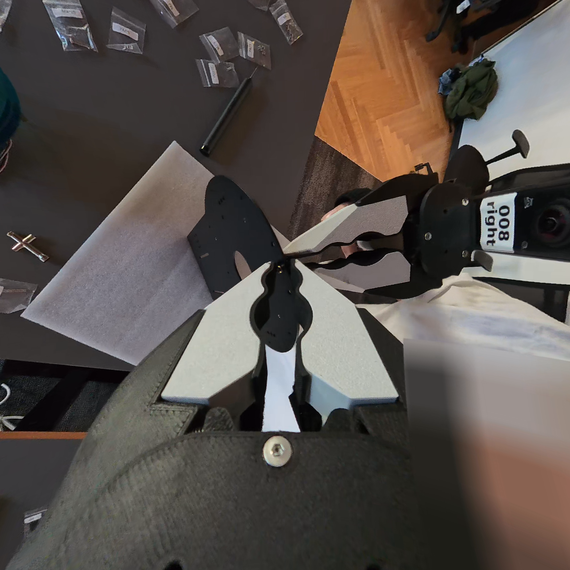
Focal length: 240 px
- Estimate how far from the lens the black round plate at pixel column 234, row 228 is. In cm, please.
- Maybe 19.0 centimeters.
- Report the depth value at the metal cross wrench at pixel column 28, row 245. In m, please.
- Roughly 0.295 meters.
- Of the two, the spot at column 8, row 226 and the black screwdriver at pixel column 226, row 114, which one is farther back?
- Probably the black screwdriver at pixel column 226, row 114.
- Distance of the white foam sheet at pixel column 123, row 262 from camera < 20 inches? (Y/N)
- Y.
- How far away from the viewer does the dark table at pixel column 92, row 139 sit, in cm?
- The dark table at pixel column 92, row 139 sits about 32.5 centimeters away.
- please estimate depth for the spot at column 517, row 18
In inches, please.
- Estimated at 86.2 inches.
